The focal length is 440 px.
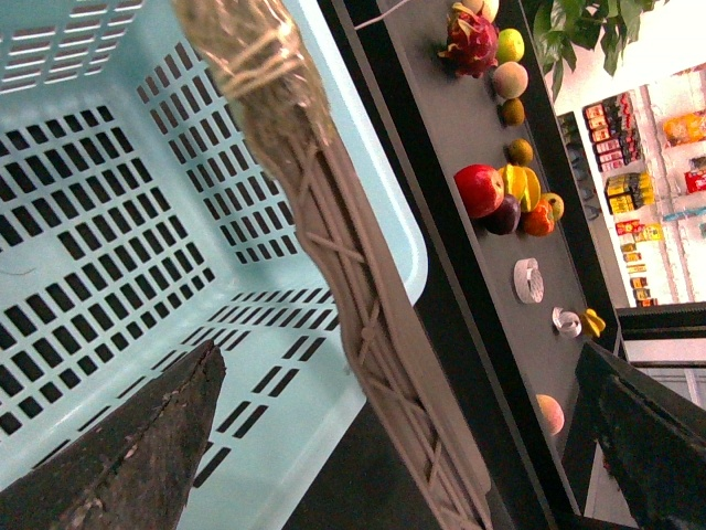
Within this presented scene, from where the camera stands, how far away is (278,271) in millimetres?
399

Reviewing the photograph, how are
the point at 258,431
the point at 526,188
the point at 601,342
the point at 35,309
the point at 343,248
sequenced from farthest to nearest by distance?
the point at 601,342 → the point at 526,188 → the point at 35,309 → the point at 258,431 → the point at 343,248

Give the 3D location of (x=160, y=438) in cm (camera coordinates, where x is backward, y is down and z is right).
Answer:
(-7.5, 2.9, -3.3)

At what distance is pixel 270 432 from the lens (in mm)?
234

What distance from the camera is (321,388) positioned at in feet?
0.825

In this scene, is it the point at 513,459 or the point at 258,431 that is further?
the point at 513,459

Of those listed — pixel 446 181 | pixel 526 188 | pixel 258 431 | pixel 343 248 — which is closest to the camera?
pixel 343 248

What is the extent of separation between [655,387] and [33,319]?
36.0 centimetres

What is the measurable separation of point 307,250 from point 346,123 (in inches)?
9.42

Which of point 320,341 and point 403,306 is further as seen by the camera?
point 320,341

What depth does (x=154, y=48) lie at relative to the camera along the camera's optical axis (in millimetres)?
332

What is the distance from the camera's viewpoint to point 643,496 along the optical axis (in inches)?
3.23

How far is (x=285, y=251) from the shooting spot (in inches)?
15.22

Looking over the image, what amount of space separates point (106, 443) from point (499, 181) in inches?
32.60

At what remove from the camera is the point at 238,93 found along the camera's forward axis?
0.078 m

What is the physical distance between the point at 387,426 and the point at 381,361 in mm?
16

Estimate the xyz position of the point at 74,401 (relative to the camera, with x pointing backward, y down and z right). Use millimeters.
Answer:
(-318, 95, -203)

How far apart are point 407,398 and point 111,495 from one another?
0.060m

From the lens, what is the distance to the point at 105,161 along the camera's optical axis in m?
0.357

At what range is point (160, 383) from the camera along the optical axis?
82mm

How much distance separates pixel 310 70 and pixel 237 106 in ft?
0.052

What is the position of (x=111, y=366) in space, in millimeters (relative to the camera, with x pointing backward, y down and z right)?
(-339, 74, -187)

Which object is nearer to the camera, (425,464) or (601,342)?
(425,464)
